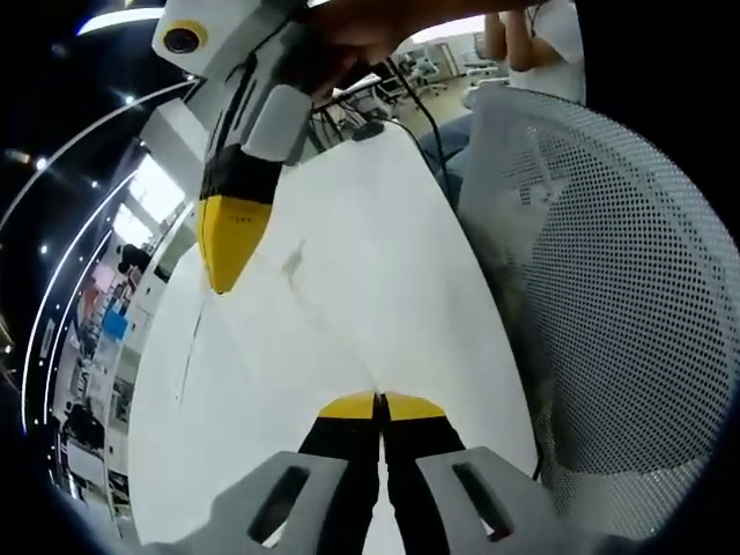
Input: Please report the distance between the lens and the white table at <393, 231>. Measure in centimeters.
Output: 33.5
